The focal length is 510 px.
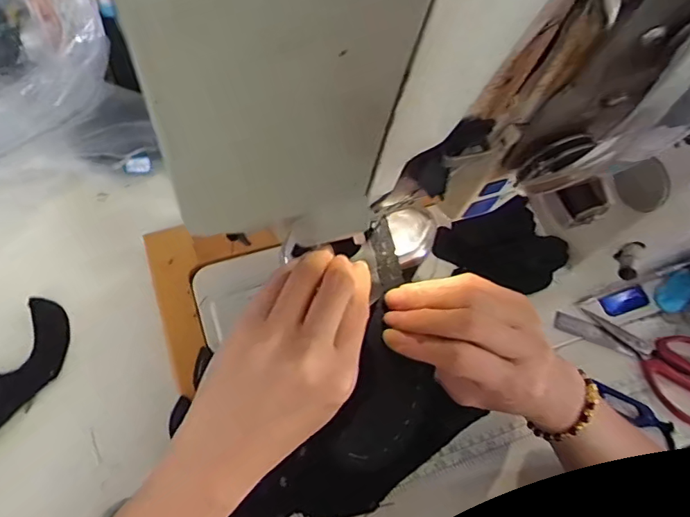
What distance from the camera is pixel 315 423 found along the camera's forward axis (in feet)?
0.765

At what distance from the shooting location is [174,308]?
18.85 inches

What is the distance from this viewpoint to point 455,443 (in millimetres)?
455

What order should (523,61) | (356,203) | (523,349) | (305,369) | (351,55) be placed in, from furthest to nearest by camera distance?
(523,349)
(305,369)
(356,203)
(523,61)
(351,55)

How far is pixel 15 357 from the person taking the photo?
44.4 cm

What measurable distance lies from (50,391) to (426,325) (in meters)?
0.354

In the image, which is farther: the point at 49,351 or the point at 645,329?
the point at 645,329

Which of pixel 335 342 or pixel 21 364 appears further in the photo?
pixel 21 364

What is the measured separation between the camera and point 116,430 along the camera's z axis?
428 mm

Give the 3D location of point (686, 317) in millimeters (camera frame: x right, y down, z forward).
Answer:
(349, 60, 540)

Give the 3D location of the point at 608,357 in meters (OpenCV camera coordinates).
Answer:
(0.259, 0.098, 0.517)

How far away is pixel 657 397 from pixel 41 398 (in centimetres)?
56.5

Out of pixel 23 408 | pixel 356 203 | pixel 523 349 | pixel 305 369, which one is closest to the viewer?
pixel 356 203

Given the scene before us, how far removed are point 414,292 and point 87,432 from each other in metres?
0.319

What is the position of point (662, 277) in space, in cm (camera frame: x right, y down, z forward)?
(34.3, 2.1, 57.0)

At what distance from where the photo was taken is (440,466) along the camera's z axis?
447mm

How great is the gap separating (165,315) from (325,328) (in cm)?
28.9

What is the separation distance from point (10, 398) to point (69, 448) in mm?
72

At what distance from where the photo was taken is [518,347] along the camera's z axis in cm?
27.0

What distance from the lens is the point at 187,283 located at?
0.486 metres

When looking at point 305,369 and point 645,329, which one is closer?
point 305,369

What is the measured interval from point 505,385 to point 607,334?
0.319 m

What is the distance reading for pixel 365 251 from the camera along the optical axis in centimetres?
31.1
